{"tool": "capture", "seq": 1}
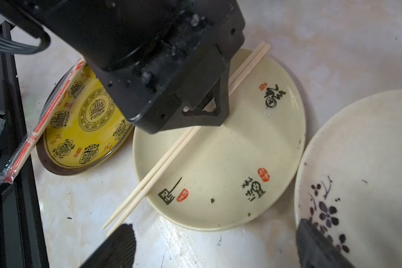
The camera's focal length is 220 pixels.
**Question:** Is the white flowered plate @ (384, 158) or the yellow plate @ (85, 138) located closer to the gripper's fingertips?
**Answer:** the white flowered plate

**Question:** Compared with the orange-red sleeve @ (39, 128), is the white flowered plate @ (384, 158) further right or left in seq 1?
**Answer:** right

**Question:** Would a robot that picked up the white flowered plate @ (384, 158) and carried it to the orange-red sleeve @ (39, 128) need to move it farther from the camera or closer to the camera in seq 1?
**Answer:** farther

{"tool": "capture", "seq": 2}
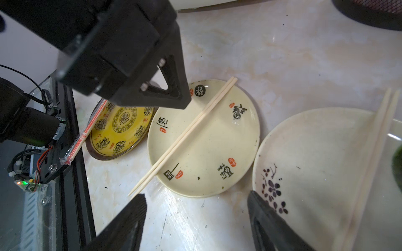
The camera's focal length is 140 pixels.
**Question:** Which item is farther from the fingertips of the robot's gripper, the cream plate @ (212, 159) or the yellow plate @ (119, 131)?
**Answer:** the yellow plate

